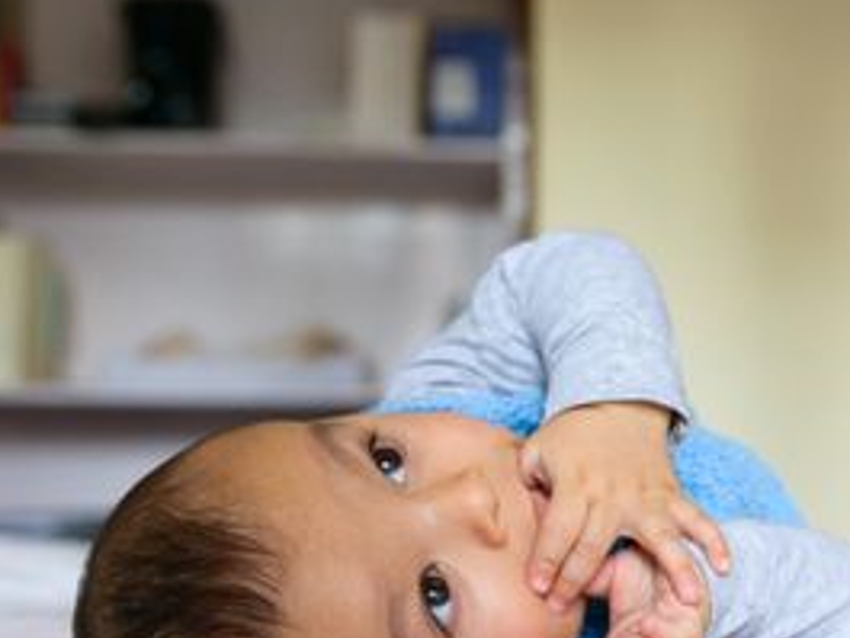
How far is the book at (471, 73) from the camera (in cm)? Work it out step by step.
Opposite edges: (466, 23), (466, 136)
Actual size ≈ 20.8 cm
Size in pixels = 136 - 23 = 113 px
Focal length ≈ 1390 px
Distance = focal length * actual size / size in pixels = 1390 * 20.8 / 113 = 255.9 cm
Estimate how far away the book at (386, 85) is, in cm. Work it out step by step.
Opposite edges: (387, 10), (380, 144)
Actual size ≈ 25.0 cm
Size in pixels = sqrt((387 - 380)^2 + (144 - 10)^2) = 134 px
Distance = focal length * actual size / size in pixels = 1390 * 25.0 / 134 = 259.3 cm
